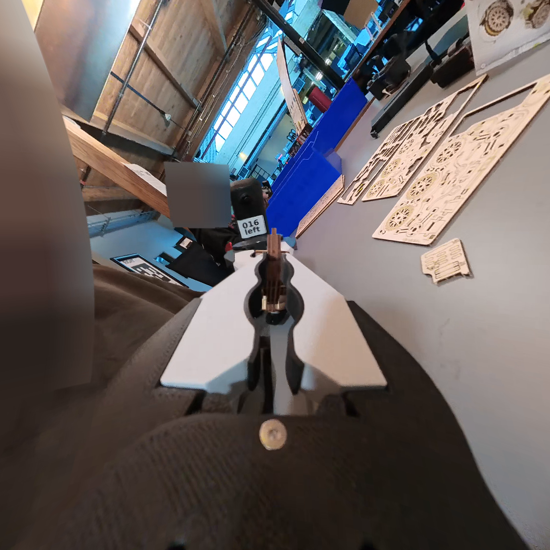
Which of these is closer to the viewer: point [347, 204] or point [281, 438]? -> point [281, 438]
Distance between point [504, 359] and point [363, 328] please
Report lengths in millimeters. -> 87 mm
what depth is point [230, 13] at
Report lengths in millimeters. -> 4642 mm
